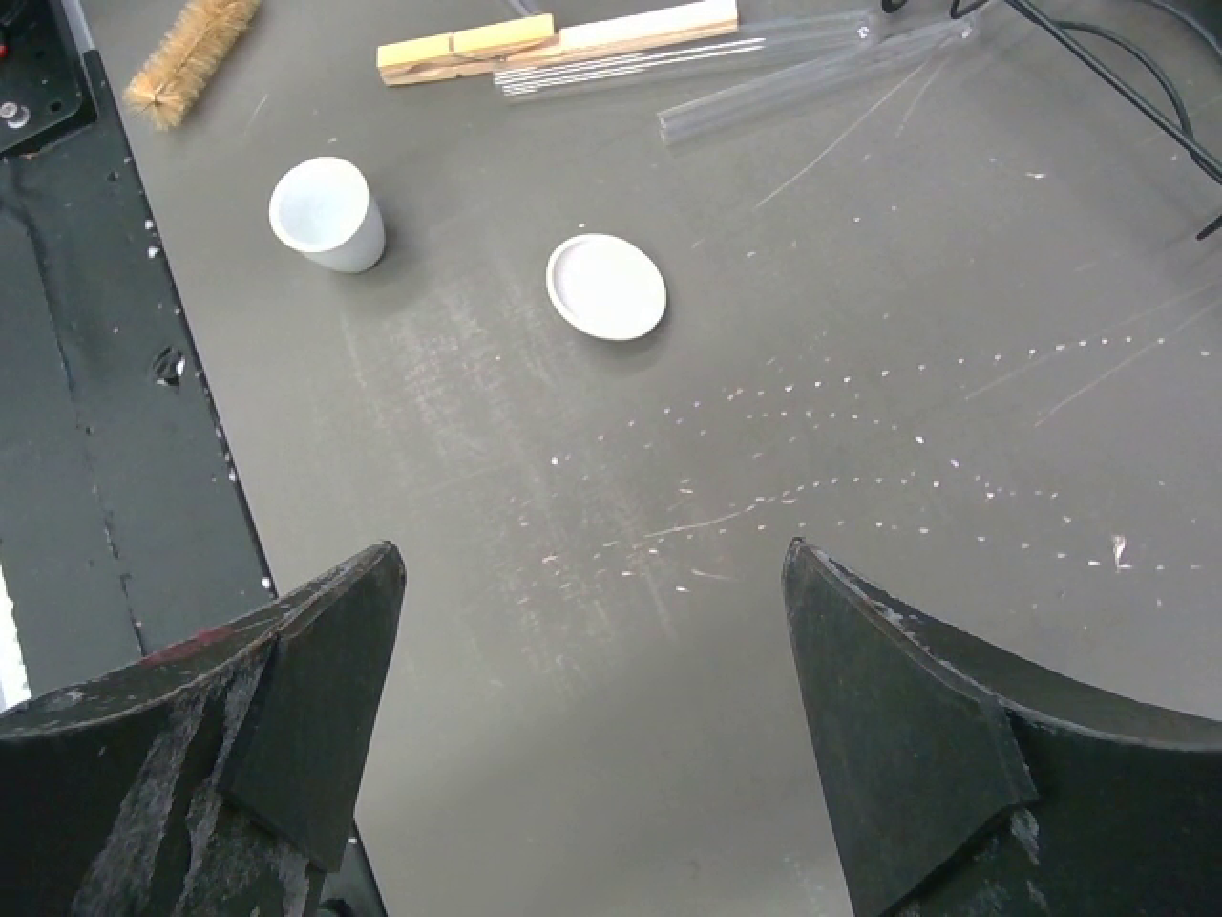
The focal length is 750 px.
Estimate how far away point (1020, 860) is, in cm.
6.7
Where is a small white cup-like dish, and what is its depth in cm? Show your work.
Position in the image: (325, 214)
Edge pixels: (310, 258), (356, 166)
Size in the image = √((356 - 310)² + (258 - 166)²) = 103 px
Physical size ≈ 4.6 cm
Distance from the camera = focal length · physical size / size in the image = 750 · 4.6 / 103 = 33.5 cm
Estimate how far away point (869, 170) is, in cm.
32.9
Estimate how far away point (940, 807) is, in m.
0.082
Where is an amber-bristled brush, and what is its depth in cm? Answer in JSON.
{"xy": [180, 67], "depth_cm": 38.0}
